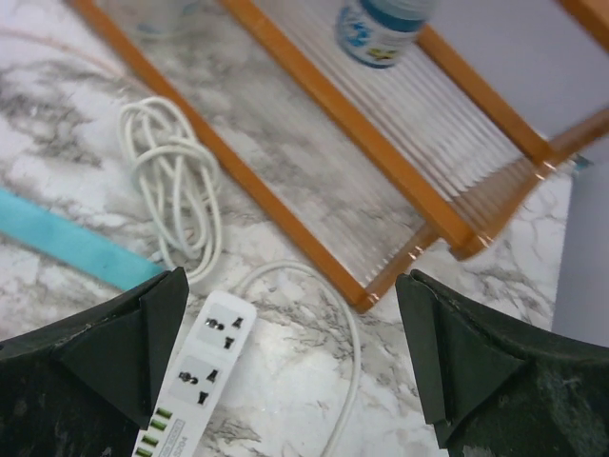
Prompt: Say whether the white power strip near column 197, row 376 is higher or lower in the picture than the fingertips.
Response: Lower.

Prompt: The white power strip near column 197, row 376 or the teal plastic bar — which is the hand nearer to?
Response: The white power strip.

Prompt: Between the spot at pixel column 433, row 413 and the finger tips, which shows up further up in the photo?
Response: The finger tips.

